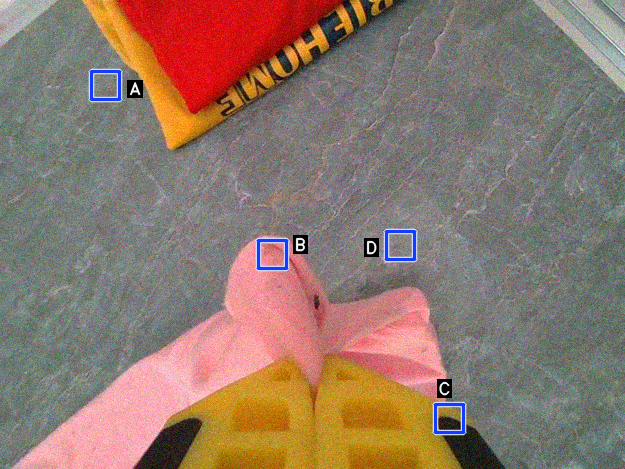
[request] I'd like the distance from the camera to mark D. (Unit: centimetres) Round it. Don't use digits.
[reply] Twenty-three centimetres
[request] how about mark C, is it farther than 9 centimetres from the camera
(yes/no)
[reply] No
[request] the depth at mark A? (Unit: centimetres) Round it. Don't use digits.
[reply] Twenty-nine centimetres
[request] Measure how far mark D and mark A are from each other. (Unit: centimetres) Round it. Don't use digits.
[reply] Twenty-six centimetres
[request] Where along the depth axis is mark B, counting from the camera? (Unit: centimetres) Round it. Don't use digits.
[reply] Nine centimetres
